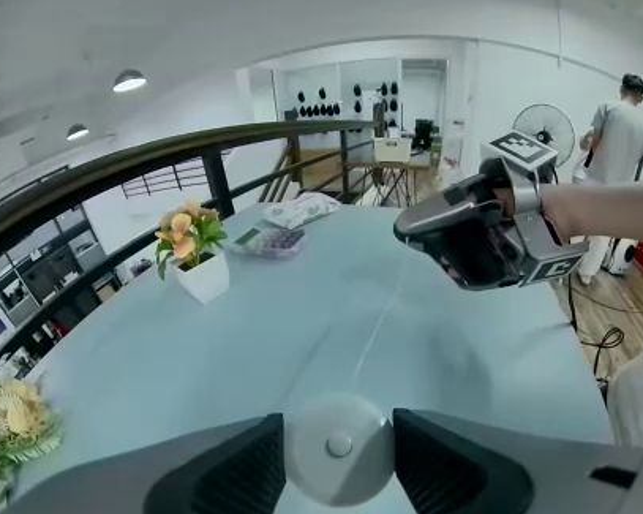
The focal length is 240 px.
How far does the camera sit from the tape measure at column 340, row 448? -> 7.5 cm.
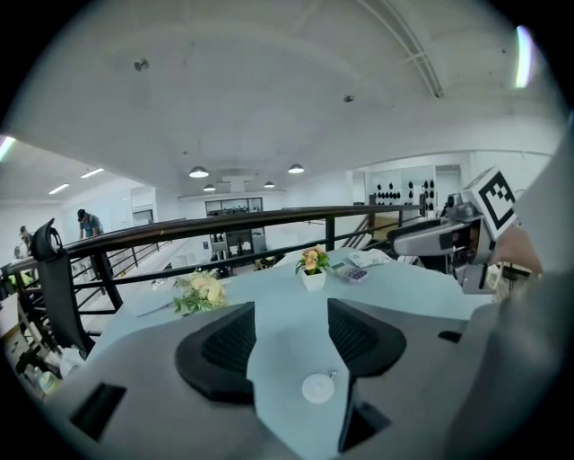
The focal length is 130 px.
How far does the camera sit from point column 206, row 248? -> 601.7 cm.
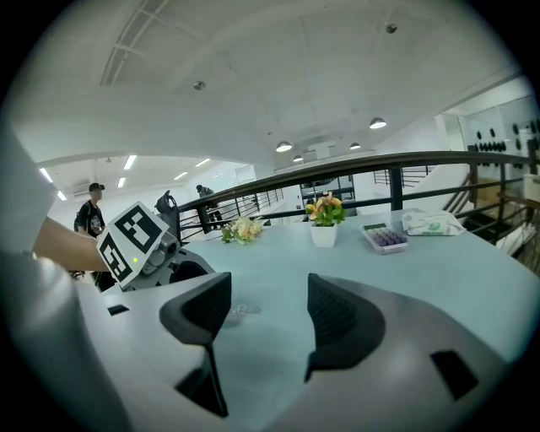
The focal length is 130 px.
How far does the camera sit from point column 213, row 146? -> 291.7 cm.
